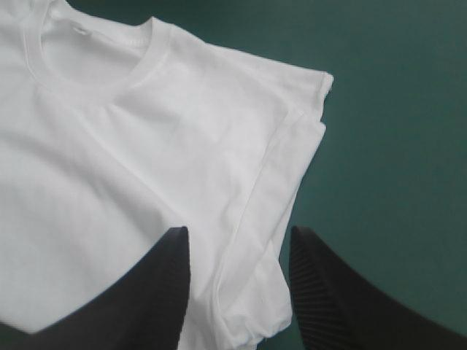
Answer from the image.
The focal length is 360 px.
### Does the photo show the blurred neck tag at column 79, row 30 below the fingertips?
no

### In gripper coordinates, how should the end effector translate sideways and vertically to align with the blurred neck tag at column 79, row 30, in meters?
left: 0.175 meters, then up: 0.063 meters

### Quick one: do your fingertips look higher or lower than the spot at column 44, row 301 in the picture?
higher

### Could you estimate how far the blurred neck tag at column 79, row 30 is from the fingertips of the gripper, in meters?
0.382 meters

